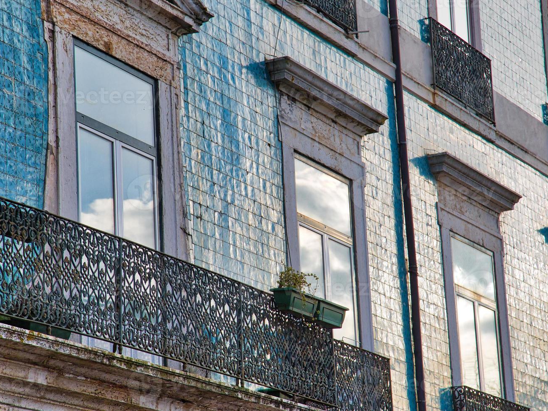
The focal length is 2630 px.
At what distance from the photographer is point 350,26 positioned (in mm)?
24185

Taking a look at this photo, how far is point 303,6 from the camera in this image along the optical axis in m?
23.0

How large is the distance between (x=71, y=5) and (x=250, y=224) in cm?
331

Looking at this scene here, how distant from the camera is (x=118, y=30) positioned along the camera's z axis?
1874 cm

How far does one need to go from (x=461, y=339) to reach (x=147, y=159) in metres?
7.39

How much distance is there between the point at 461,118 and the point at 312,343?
26.7 feet

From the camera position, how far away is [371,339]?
74.2 ft

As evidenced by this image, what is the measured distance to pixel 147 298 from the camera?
649 inches

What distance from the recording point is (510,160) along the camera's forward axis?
28.8 meters

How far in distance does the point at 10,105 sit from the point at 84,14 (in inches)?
64.8

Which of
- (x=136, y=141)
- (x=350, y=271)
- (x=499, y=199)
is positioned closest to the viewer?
(x=136, y=141)

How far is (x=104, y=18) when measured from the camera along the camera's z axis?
18505mm

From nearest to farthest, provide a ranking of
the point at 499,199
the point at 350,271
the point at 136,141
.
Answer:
the point at 136,141 < the point at 350,271 < the point at 499,199

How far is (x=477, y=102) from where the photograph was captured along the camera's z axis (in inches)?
1100

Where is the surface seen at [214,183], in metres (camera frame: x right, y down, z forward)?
(-0.45, -0.17, 20.03)

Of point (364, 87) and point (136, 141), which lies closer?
point (136, 141)

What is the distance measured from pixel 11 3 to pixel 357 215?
6.80 m

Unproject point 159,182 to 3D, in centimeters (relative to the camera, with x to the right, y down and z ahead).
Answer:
(-82, -17, 1899)

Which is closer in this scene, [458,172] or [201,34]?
[201,34]

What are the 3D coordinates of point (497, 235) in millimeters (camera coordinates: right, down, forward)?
(2318, 307, 27272)

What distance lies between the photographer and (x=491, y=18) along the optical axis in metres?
29.6

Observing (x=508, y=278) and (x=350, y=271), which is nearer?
(x=350, y=271)

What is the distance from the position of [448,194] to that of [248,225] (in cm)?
577
